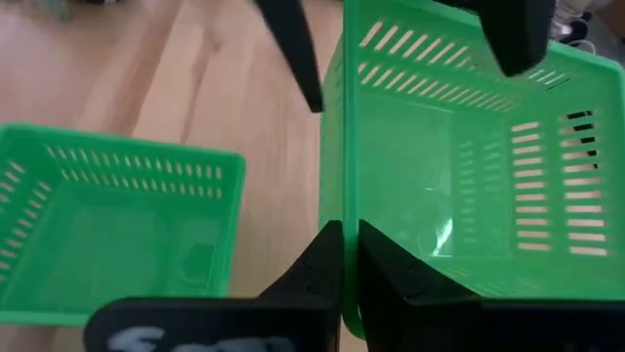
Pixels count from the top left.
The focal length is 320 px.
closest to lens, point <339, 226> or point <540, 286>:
point <339, 226>
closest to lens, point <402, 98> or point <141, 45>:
point <402, 98>
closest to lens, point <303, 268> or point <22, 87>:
point <303, 268>
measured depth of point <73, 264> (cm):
21.5
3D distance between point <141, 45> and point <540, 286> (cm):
40.2
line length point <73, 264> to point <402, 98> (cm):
24.6
